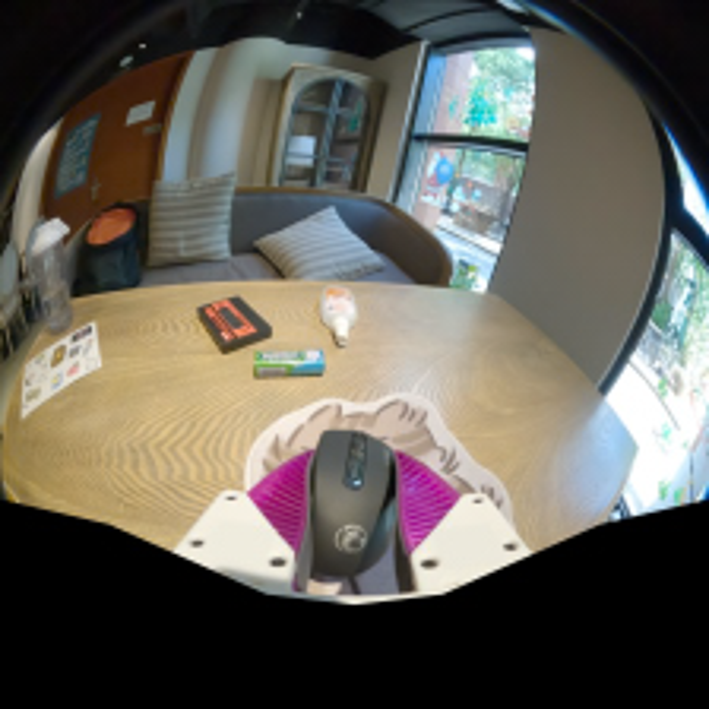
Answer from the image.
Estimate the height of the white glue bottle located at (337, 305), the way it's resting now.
26 mm

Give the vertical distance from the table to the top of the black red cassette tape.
17 mm

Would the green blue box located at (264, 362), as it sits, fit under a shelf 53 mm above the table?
Yes

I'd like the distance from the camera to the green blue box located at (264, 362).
321 mm

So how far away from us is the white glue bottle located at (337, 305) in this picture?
451 mm

